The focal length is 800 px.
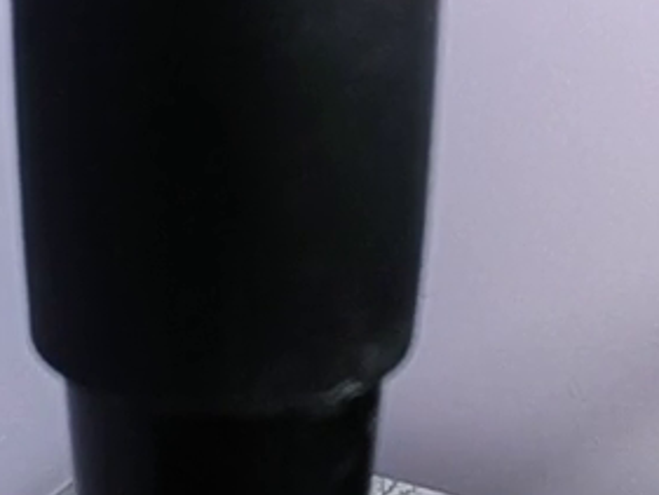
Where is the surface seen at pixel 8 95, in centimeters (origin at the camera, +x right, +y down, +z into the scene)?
(-21.4, -10.1, 49.7)

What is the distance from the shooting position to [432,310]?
65.6 centimetres

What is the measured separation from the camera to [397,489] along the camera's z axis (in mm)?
653

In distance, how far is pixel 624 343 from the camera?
0.61 metres

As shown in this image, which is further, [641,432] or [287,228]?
[641,432]

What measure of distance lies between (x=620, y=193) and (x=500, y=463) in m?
0.25

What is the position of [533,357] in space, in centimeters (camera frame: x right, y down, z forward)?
(16.7, 9.0, 63.6)

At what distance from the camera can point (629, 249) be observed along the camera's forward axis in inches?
23.06

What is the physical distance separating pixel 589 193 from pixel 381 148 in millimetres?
575

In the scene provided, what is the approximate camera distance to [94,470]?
0.05m

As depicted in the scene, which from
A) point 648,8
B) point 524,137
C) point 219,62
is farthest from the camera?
point 524,137

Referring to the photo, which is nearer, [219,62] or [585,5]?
[219,62]

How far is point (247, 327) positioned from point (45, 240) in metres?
0.01

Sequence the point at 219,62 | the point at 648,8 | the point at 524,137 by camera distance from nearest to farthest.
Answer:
the point at 219,62
the point at 648,8
the point at 524,137

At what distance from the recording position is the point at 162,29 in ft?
0.12

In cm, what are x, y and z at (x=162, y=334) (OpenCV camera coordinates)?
(-0.9, 0.5, 4.3)

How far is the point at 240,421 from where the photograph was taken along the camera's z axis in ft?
0.15

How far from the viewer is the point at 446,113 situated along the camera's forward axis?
0.60 meters

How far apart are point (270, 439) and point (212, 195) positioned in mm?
16

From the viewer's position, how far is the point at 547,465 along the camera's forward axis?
657 millimetres

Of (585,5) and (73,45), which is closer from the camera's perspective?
(73,45)

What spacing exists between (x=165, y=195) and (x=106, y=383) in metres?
0.01

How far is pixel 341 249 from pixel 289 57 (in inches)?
0.43
